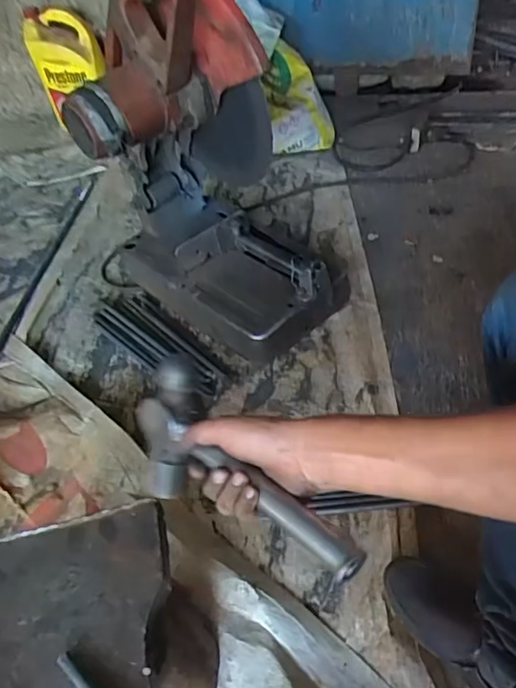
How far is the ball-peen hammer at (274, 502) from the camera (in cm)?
44.6
